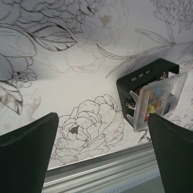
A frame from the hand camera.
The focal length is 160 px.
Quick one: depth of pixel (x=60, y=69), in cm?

18.2 centimeters.

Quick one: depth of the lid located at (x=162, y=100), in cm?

22.7 centimeters.

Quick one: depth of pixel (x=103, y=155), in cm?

29.8 centimeters.

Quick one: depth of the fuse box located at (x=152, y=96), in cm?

20.9 centimeters.

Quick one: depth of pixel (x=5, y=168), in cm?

7.5 centimeters.

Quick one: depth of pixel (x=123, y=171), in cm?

36.0 centimeters.

